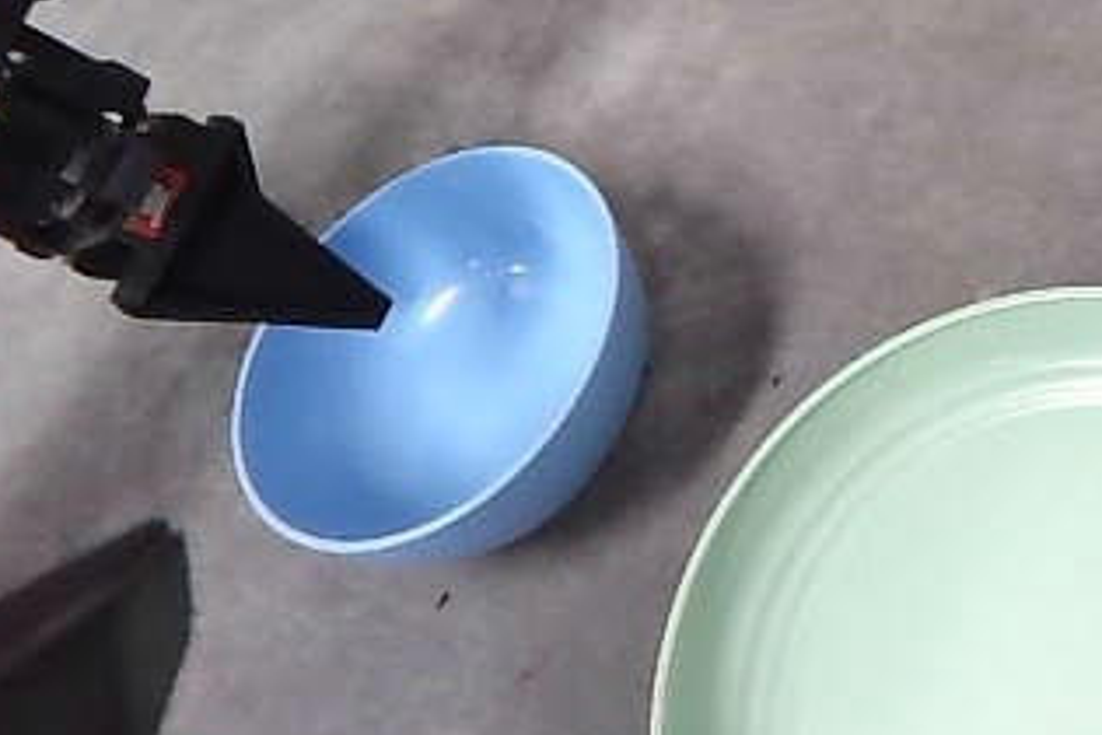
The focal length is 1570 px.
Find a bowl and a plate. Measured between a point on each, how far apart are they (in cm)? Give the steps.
Bowl: pixel (460, 365), depth ~ 52.0 cm
Plate: pixel (1058, 687), depth ~ 37.9 cm
Offset in the image plane ~ 18.2 cm
Depth offset = 52.0 - 37.9 = 14.1 cm
Straight-line distance = sqrt(offset in the image plane**2 + depth offset**2) = sqrt(18.2**2 + 14.1**2) = 23.0 cm
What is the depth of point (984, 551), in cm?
40.7
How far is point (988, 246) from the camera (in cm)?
47.0
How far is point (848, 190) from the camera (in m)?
0.508
